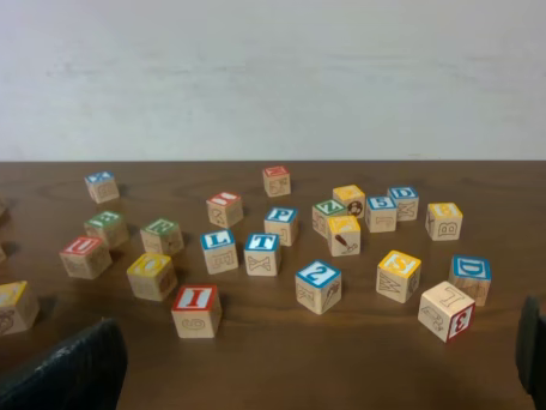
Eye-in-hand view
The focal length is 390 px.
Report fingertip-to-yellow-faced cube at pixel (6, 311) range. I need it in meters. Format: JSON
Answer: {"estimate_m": 0.334}
